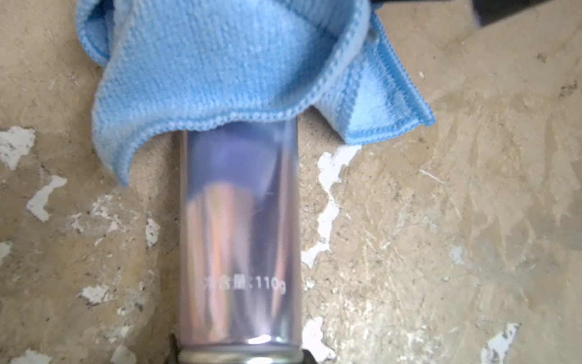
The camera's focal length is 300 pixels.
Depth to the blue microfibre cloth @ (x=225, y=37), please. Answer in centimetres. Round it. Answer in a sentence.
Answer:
It's about 8 cm away.
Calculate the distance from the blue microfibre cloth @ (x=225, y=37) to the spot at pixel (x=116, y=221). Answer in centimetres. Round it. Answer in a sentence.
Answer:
They're about 7 cm apart.
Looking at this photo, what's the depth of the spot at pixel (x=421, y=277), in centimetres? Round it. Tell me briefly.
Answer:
Estimated at 13 cm.
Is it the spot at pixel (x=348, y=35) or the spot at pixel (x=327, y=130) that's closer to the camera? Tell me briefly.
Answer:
Closer: the spot at pixel (x=348, y=35)
